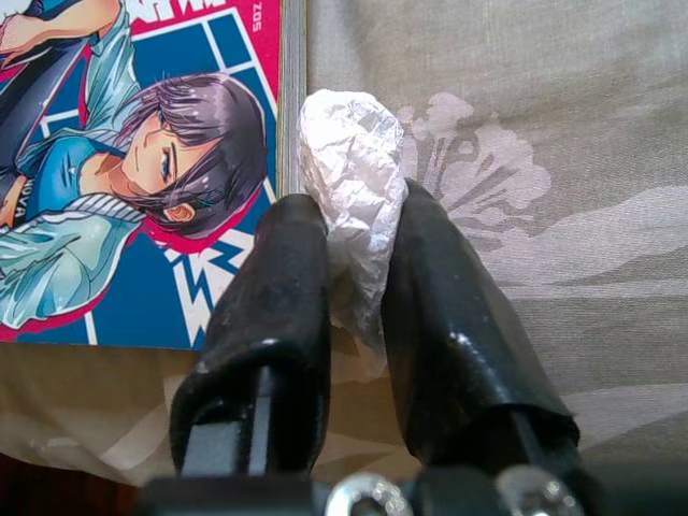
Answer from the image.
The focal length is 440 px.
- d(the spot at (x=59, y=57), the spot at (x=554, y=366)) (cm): 18
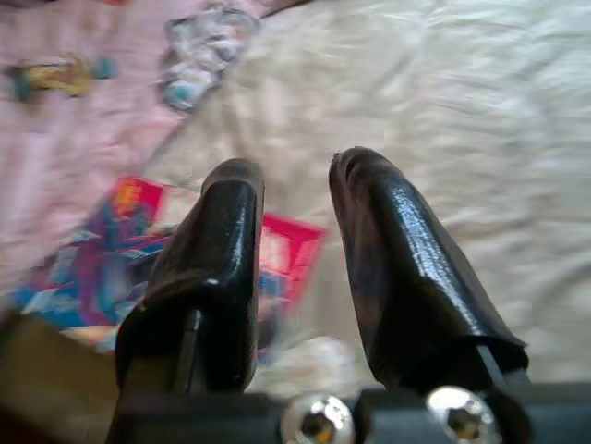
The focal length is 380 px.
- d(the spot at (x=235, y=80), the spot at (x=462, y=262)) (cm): 46
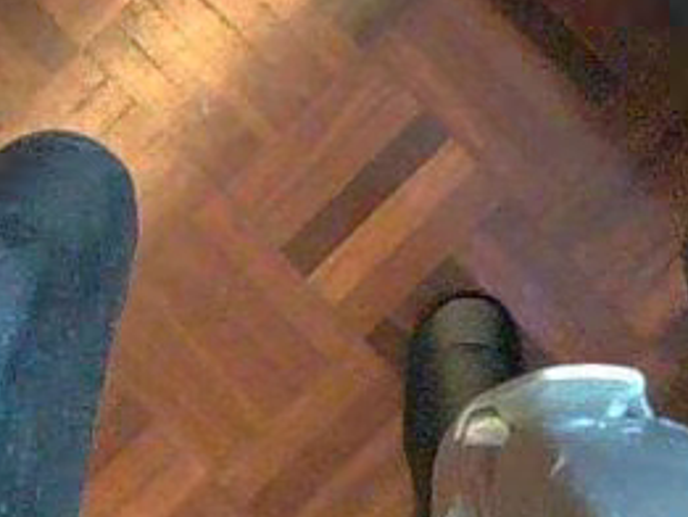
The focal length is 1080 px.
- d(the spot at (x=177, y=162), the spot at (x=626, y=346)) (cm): 29
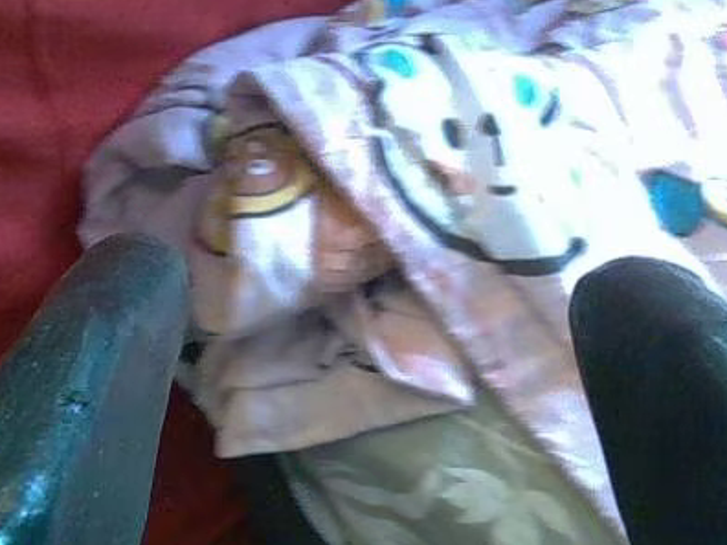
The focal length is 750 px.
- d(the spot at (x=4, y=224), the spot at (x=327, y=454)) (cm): 28
